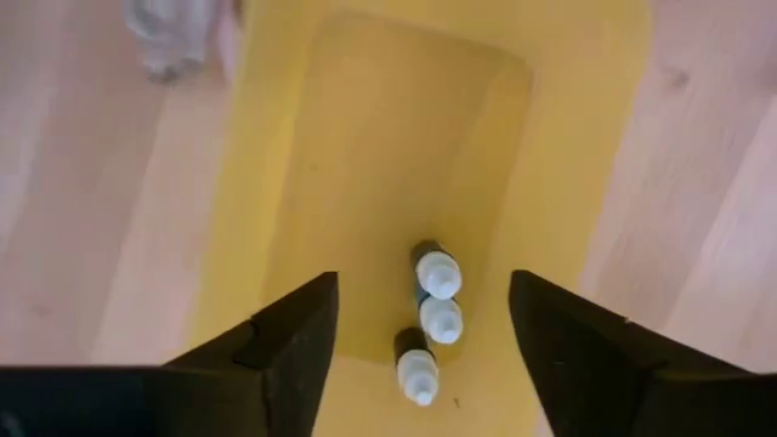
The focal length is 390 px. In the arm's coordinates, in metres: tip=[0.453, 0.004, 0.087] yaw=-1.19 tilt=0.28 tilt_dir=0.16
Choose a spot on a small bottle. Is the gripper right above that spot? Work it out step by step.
Small bottle: pixel (417, 364)
Where the gripper would land: (402, 247)
Offset right in the image ~ 0.004 m
Offset up in the image ~ -0.048 m
Image right, in the arm's axes = (cos(yaw), sin(yaw)) = (cos(-1.19), sin(-1.19)) = (0.372, -0.928)
Image up, in the arm's axes = (-sin(yaw), cos(yaw)) = (0.928, 0.372)
Move = offset right * image right + offset up * image up = 0.004 * (0.372, -0.928) + (-0.048) * (0.928, 0.372) = (-0.043, -0.022) m
New position = tip + move = (0.453, 0.004) + (-0.043, -0.022) = (0.410, -0.018) m
Distance to move = sqrt((-0.043)**2 + (-0.022)**2) = 0.048 m
Lined up (within 0.02 m)? 0.048 >= 0.02, so no
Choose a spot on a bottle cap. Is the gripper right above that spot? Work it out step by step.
Bottle cap: pixel (441, 311)
Where the gripper would land: (402, 247)
Offset right in the image ~ 0.014 m
Offset up in the image ~ -0.023 m
Image right, in the arm's axes = (cos(yaw), sin(yaw)) = (cos(-1.19), sin(-1.19)) = (0.372, -0.928)
Image up, in the arm's axes = (-sin(yaw), cos(yaw)) = (0.928, 0.372)
Move = offset right * image right + offset up * image up = 0.014 * (0.372, -0.928) + (-0.023) * (0.928, 0.372) = (-0.016, -0.022) m
New position = tip + move = (0.453, 0.004) + (-0.016, -0.022) = (0.437, -0.018) m
Distance to move = sqrt((-0.016)**2 + (-0.022)**2) = 0.027 m
Lined up (within 0.02 m)? 0.027 >= 0.02, so no
